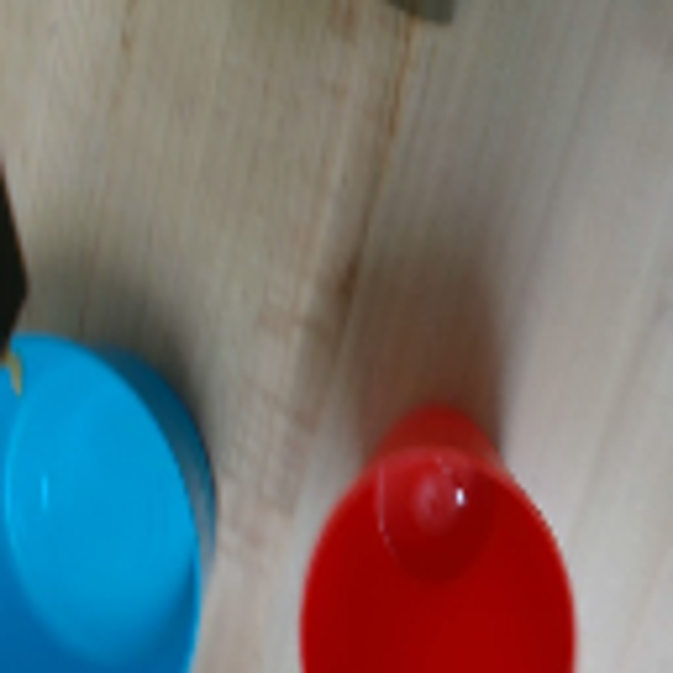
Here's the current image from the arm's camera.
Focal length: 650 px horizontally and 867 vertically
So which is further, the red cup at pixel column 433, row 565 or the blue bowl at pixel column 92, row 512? the blue bowl
